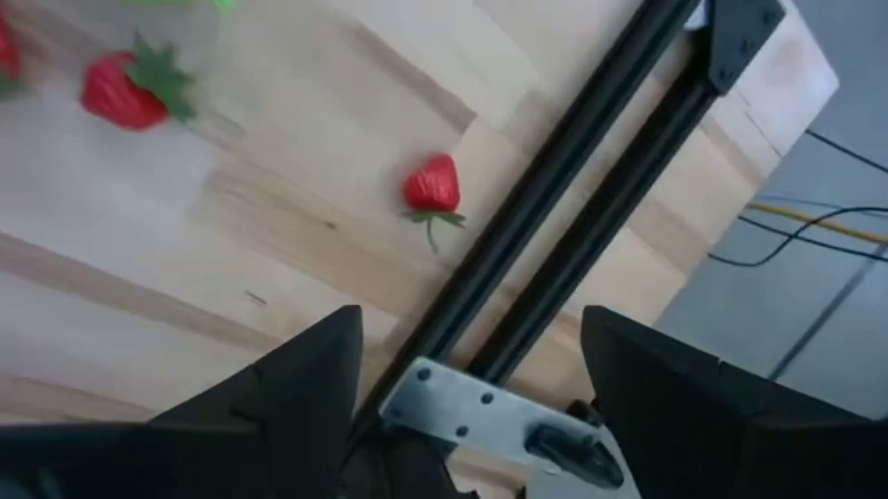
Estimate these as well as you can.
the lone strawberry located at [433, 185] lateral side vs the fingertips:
left
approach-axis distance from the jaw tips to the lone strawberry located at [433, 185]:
13.9cm
